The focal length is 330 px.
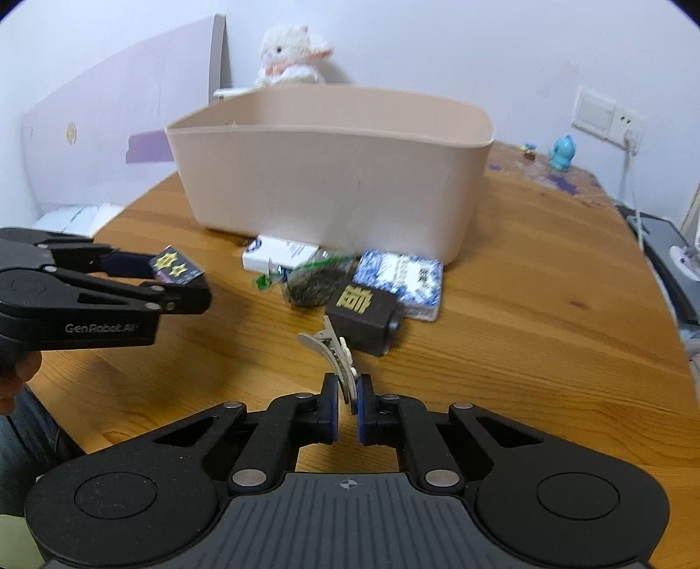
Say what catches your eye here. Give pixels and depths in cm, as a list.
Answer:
- pale hair clip (334, 355): 13.5 cm
- dark cube (360, 317): 18.9 cm

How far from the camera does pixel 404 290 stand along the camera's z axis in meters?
0.22

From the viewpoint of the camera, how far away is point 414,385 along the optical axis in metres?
0.19

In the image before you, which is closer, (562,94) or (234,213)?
(234,213)

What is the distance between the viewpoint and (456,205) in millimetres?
205

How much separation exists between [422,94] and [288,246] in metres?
0.23

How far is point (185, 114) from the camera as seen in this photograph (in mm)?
597

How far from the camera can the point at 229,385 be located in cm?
18.9

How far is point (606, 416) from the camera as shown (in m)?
0.16

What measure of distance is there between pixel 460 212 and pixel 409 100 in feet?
0.63

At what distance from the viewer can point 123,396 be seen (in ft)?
0.58

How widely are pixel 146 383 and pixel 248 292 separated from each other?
105mm

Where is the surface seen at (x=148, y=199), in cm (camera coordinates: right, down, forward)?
(-27.7, -14.7, 37.1)

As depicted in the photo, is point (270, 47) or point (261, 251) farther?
point (270, 47)

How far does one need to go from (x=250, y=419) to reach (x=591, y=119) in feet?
2.34

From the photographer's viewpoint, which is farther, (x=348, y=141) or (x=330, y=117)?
(x=330, y=117)

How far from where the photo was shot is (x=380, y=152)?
18.4 cm

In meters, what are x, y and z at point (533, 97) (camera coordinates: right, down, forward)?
(0.346, -0.394, 0.449)
